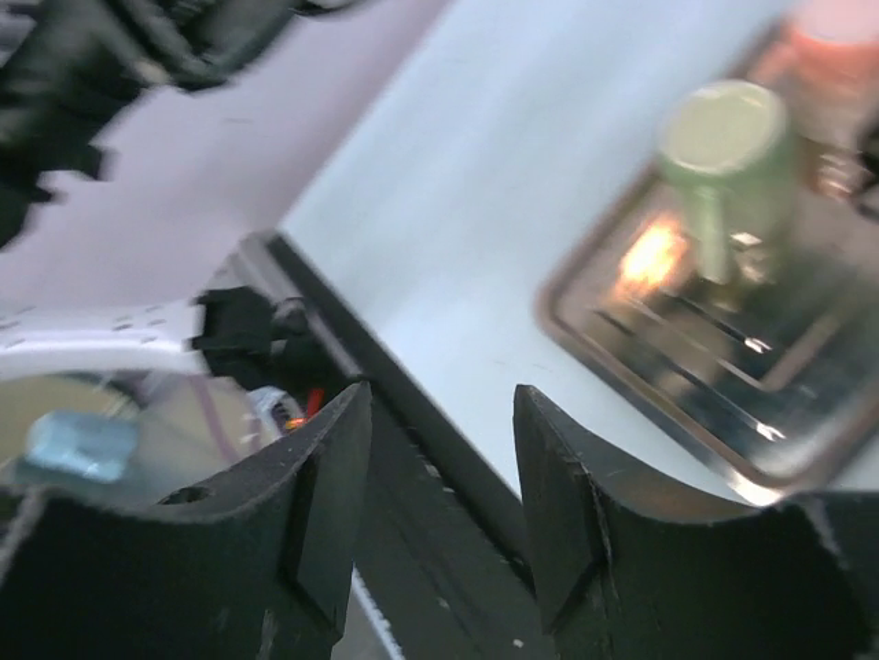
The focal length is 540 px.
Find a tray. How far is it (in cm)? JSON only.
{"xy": [758, 377], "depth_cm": 36.2}
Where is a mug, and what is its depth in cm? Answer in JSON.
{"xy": [728, 143], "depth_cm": 34.0}
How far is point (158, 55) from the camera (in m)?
0.24
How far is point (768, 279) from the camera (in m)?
0.38
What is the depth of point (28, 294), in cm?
69.3
